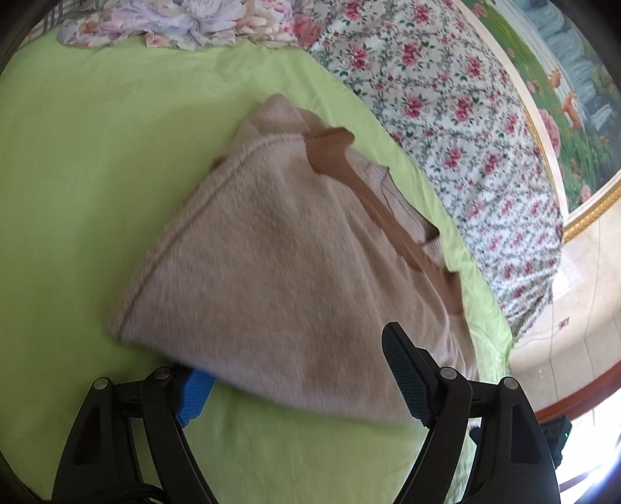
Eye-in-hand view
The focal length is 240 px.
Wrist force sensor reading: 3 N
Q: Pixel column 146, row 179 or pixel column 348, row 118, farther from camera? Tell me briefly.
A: Pixel column 348, row 118 is further away.
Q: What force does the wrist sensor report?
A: 3 N
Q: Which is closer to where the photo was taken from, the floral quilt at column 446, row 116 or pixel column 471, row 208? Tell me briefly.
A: The floral quilt at column 446, row 116, I think.
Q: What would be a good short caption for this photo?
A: Robot gripper over clothing on a bed
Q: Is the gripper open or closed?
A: Open
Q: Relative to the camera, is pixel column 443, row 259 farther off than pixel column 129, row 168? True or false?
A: True.
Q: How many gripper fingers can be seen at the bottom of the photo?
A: There are two gripper fingers.
